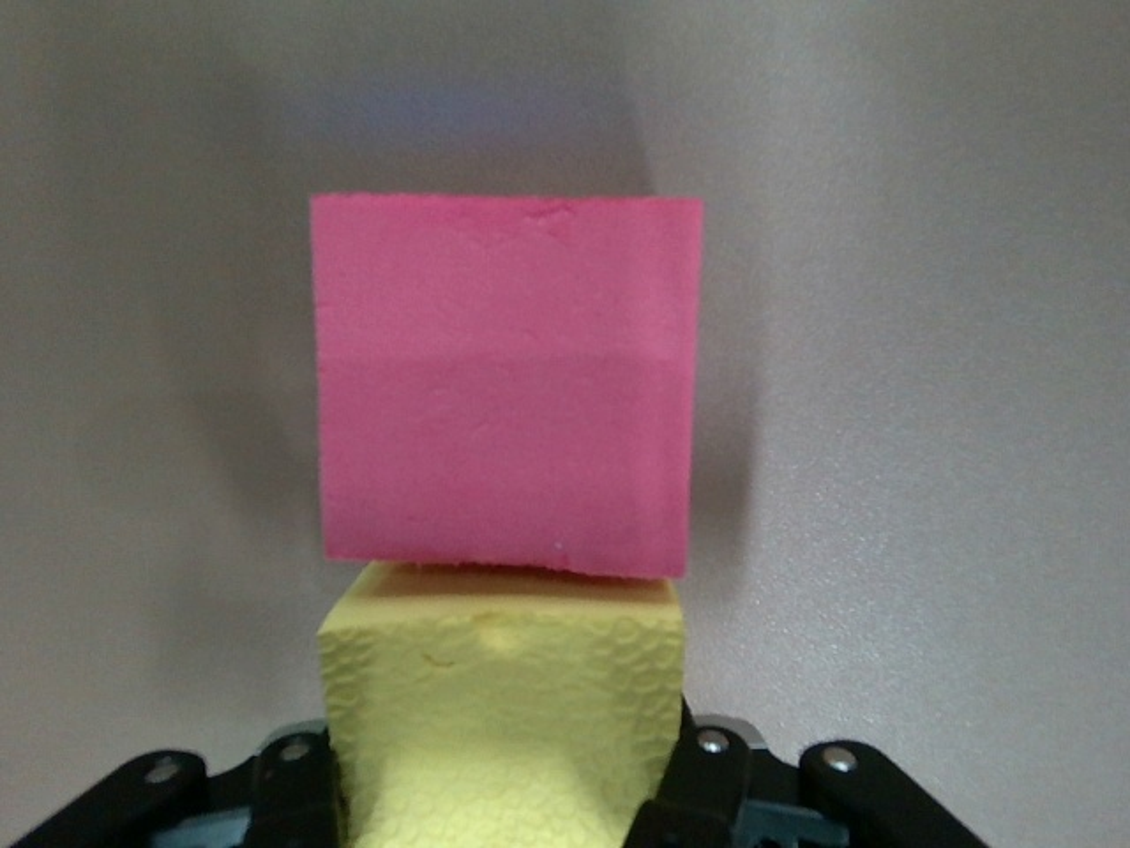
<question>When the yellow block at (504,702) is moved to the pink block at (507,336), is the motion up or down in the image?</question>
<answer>up</answer>
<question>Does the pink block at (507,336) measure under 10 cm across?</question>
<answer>yes</answer>
